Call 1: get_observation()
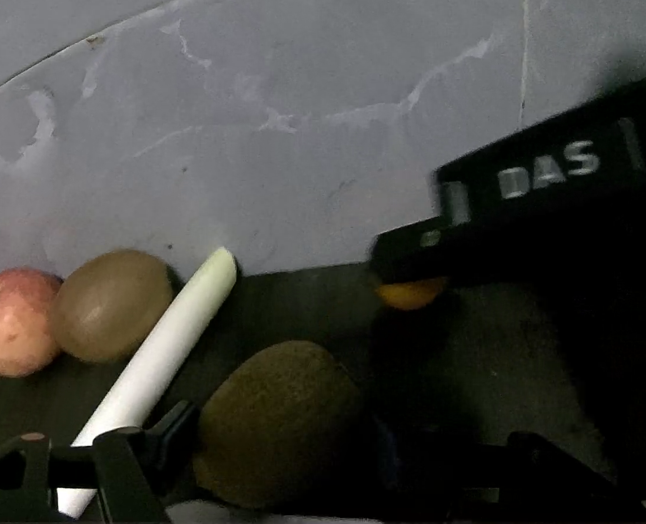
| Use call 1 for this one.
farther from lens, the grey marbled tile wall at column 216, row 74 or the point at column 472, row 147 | The point at column 472, row 147. |
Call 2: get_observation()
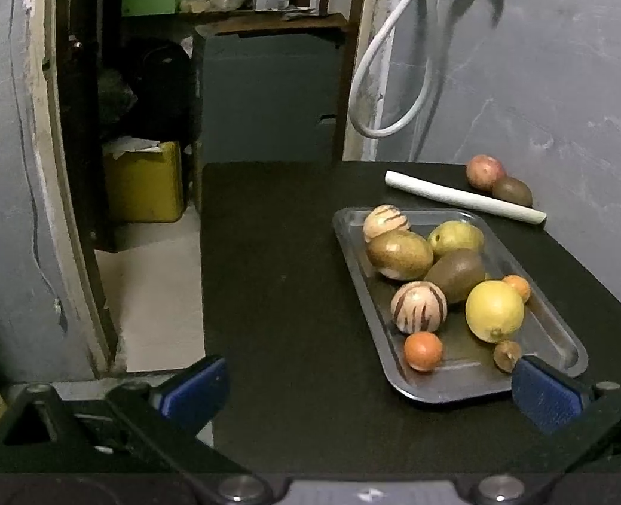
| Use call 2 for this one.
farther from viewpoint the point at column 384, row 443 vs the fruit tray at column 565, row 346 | The fruit tray at column 565, row 346. |
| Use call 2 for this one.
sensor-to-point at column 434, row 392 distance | 323 mm. |
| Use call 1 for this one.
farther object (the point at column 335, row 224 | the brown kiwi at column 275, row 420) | The point at column 335, row 224. |
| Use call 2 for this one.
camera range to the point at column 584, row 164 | 504 mm. |
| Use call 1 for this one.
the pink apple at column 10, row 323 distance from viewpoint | 182 mm. |
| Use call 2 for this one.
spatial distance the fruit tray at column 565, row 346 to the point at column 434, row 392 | 161 mm. |
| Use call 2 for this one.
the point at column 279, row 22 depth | 1181 mm. |
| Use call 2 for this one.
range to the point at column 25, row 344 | 1070 mm. |
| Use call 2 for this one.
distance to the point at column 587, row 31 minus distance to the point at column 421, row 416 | 137 mm. |
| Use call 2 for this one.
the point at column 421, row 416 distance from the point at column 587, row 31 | 529 mm. |
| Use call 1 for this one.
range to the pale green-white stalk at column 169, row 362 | 181 mm. |
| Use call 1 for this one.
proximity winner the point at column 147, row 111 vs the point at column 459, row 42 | The point at column 459, row 42. |
